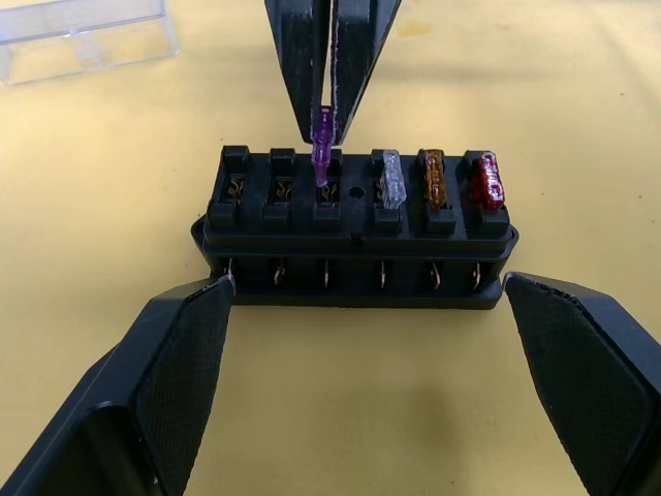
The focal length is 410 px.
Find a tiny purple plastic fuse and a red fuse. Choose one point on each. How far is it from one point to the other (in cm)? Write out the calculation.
Tiny purple plastic fuse: pixel (322, 138), depth ≈ 10.9 cm
Red fuse: pixel (488, 190), depth ≈ 12.1 cm
Difference across the image ≈ 5.0 cm
Depth difference = 12.1 − 10.9 = 1.2 cm
Total distance = √(difference across the image² + depth difference²) = √(5.0² + 1.2²) = 5.1 cm
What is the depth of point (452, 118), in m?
0.187
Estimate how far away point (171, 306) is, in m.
0.074
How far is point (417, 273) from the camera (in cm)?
13.0
